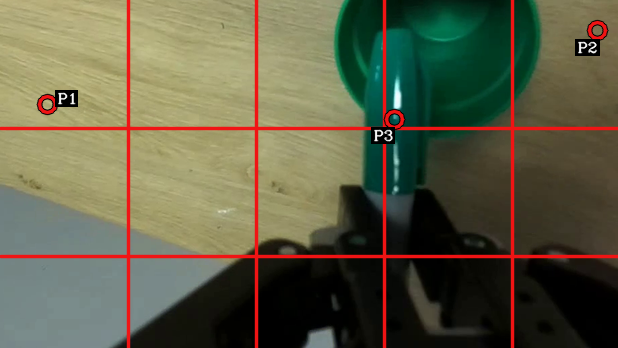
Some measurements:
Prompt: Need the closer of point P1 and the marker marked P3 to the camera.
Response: The marker marked P3

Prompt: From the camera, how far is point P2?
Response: ~26.3 centimetres

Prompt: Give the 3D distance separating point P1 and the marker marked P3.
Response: ~34.3 centimetres

